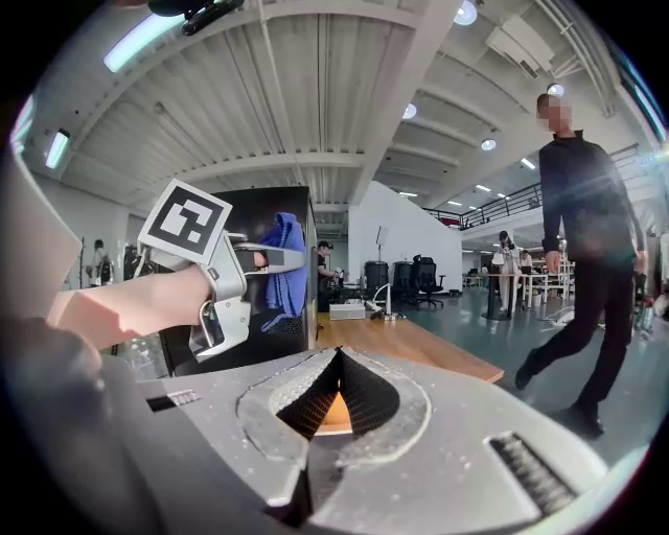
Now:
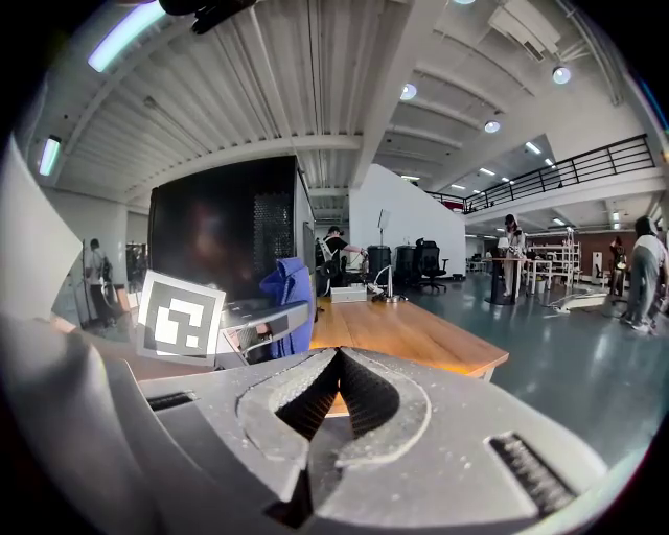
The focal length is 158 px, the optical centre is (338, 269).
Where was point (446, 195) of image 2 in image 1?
[443, 212]
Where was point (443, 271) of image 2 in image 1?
[440, 287]
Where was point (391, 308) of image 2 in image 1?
[389, 326]
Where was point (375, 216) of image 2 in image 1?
[374, 233]
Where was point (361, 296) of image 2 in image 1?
[359, 313]
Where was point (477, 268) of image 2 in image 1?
[473, 282]
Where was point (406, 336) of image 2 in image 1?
[404, 355]
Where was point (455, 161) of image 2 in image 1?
[452, 178]
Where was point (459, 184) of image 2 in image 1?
[456, 201]
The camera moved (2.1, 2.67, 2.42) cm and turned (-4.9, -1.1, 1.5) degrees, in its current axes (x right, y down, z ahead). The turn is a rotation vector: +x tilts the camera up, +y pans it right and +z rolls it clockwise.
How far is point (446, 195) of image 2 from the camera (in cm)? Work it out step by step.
Match in image 1: (443, 212)
Lens distortion: too large to triangulate
Estimated depth ≈ 550.9 cm
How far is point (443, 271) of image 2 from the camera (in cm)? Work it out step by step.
Match in image 1: (440, 287)
Lens distortion: too large to triangulate
Estimated depth ≈ 360.7 cm
